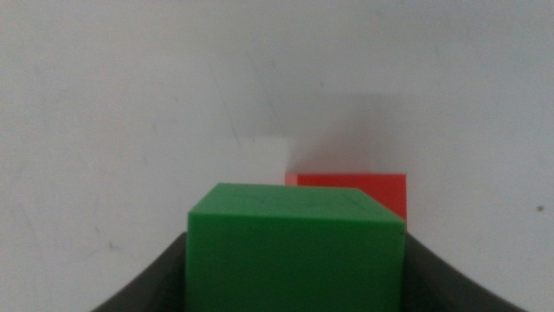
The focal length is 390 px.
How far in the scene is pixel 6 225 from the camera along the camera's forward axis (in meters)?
0.21

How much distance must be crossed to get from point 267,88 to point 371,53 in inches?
2.62

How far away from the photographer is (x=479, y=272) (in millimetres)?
235

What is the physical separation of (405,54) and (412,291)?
0.18 m

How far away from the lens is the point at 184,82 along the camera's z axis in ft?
0.73

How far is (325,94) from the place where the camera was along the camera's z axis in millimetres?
232

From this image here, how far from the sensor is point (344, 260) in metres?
0.10

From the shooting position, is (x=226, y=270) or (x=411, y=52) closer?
(x=226, y=270)

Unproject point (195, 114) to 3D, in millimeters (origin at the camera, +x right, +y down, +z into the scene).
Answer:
(-46, -23, 222)

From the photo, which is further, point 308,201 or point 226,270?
point 308,201

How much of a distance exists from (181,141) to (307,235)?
5.46 inches

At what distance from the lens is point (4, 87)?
0.692 ft

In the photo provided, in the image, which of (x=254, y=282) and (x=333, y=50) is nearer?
(x=254, y=282)

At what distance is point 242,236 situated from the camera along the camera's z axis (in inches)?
3.83

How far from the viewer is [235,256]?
97mm

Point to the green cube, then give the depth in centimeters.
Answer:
[297, 247], 9.8 centimeters

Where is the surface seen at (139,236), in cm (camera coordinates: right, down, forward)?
(-7.5, 4.4, 21.7)

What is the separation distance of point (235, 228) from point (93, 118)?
15.4 cm
